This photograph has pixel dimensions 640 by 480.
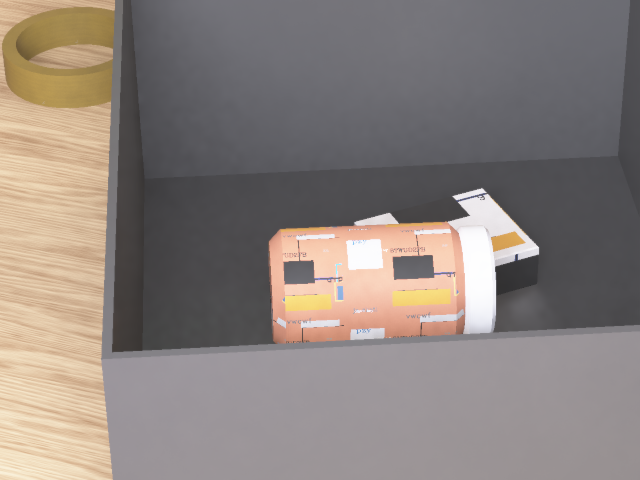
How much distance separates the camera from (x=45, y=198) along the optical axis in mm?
1231

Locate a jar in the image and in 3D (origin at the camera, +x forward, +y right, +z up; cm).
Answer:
[381,282], at (98.8, 3.0, -2.1)

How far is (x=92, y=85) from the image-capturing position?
51.65 inches

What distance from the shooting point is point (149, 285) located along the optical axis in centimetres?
114.9

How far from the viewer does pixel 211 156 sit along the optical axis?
1.236 meters

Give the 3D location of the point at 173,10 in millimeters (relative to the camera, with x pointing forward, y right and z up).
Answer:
(1178, -85, 133)

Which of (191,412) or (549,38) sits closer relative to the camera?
(191,412)

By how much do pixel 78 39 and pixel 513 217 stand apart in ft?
1.171

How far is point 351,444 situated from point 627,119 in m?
0.432

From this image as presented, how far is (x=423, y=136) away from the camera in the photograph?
4.060 feet

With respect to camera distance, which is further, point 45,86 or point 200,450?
point 45,86

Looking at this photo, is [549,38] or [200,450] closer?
[200,450]

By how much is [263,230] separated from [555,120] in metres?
0.194

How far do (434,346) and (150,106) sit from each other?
0.430 metres

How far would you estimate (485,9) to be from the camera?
1191 mm

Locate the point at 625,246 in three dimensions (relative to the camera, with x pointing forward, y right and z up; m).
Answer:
(1.174, 0.176, -0.004)

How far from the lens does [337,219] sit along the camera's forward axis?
120.2 centimetres

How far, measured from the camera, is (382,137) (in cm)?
123.6
